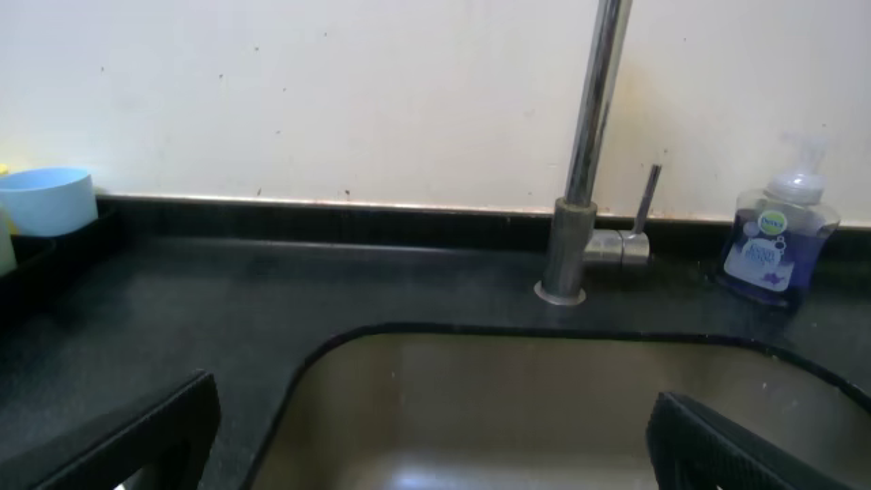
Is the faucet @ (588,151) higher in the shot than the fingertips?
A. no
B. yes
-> B
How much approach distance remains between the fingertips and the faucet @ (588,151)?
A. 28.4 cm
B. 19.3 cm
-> A
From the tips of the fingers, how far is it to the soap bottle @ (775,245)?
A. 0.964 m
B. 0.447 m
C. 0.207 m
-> B
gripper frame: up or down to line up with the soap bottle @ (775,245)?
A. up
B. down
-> B
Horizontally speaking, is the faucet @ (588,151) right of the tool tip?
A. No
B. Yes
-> B
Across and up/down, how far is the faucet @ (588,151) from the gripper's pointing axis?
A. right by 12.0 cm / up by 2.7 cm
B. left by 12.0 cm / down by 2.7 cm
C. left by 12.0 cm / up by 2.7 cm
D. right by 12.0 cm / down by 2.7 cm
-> D
